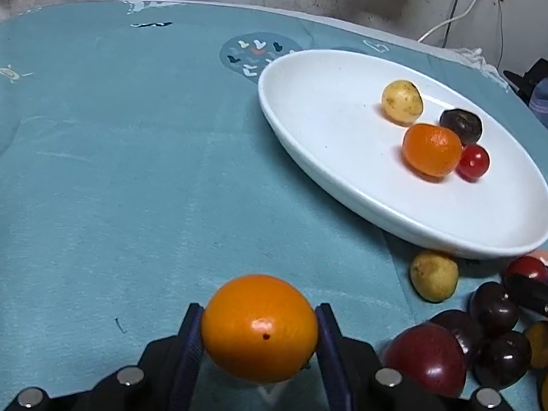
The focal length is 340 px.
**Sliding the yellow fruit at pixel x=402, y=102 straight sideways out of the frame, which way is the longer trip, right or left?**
Left

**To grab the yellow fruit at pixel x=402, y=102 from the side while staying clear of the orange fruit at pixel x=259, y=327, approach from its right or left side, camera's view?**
Right

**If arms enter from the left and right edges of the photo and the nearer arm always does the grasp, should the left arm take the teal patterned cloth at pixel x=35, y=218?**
Yes

